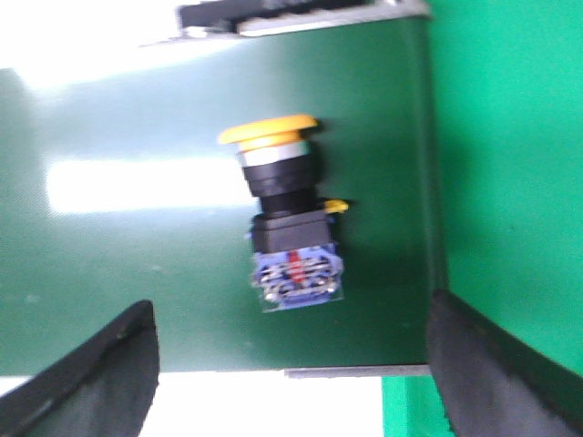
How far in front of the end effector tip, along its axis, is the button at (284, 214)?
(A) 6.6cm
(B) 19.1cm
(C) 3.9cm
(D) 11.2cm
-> (A) 6.6cm
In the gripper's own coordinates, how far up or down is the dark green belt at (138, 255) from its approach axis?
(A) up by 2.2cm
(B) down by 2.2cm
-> (B) down by 2.2cm
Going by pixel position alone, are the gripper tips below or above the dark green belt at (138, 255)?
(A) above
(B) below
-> (B) below
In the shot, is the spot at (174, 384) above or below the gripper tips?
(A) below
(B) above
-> (A) below
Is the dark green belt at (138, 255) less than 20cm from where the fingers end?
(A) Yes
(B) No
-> (A) Yes
